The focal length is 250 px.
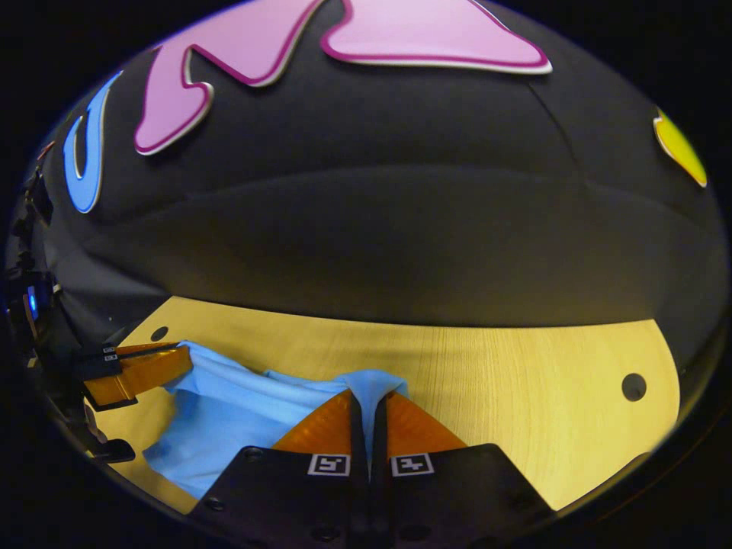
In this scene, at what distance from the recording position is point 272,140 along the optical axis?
0.161m

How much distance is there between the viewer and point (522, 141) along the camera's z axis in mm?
122

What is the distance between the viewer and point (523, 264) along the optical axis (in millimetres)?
204

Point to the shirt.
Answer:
[219, 412]

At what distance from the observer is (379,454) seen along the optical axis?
0.068 metres

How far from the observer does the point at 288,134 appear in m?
0.156

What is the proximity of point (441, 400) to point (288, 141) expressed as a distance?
31.3cm

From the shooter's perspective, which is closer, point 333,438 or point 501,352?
point 333,438

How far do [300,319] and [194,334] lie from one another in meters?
0.235

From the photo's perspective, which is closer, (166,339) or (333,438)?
(333,438)

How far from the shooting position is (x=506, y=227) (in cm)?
18.0

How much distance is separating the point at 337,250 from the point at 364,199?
0.238 ft

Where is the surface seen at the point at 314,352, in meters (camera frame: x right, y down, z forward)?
(-0.071, 0.122, 0.318)

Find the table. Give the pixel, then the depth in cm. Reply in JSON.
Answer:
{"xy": [524, 381], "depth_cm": 21.4}

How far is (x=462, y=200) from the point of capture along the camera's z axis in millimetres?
174

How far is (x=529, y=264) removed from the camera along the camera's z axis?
0.661 ft

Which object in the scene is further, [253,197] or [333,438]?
[253,197]

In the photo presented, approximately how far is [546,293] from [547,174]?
0.515ft

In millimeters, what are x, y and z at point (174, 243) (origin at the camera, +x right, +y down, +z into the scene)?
(-304, -58, 301)
